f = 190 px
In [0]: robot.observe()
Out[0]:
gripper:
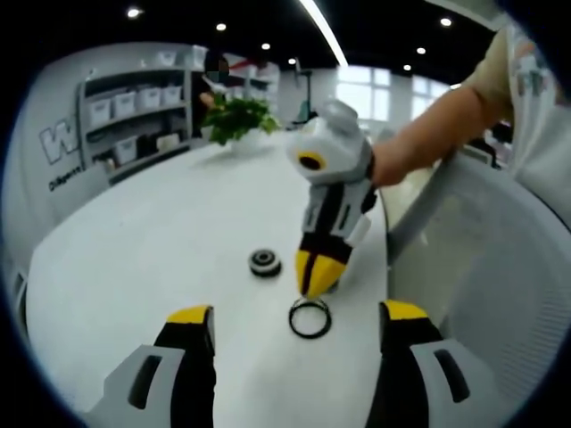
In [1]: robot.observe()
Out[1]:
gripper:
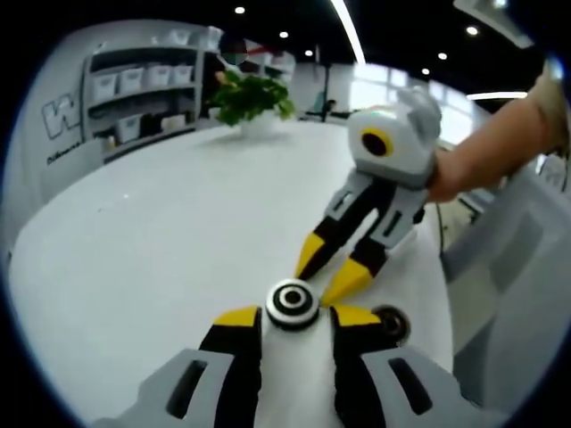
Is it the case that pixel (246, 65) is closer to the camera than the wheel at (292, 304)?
No

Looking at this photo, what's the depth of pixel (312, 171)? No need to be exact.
It's roughly 17 inches from the lens.

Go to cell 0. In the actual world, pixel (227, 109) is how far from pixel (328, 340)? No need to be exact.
My estimate is 35 inches.

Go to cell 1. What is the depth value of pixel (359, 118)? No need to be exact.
About 5 inches.

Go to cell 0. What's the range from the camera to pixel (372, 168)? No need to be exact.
Roughly 8 inches.

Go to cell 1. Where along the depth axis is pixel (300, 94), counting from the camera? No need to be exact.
Maybe 163 inches.

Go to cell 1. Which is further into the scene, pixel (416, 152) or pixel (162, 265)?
Pixel (162, 265).

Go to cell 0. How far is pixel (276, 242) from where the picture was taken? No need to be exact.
The camera is 12 inches from pixel (276, 242).

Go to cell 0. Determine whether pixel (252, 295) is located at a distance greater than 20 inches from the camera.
No

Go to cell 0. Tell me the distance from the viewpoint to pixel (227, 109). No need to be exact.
Close to 28 inches.

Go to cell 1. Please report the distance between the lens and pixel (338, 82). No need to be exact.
151 inches, roughly.

